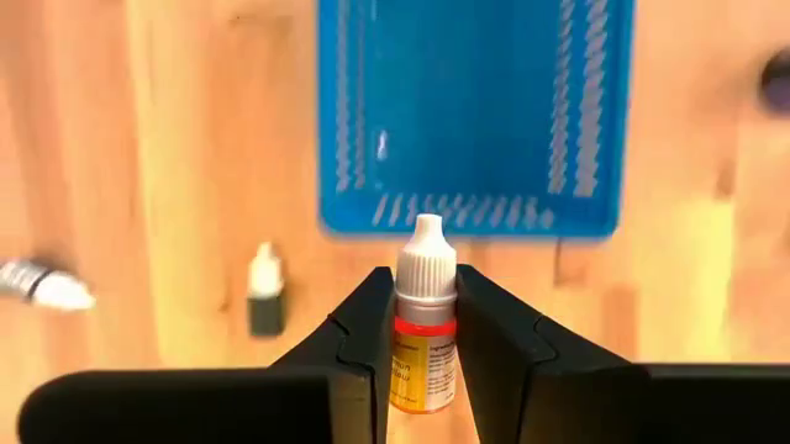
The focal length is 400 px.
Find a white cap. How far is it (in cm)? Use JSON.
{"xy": [264, 265], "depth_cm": 20.5}
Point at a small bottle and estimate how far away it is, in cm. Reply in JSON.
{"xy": [424, 344], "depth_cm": 9.3}
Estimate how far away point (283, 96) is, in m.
0.208
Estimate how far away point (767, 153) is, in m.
0.194
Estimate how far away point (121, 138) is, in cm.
21.7
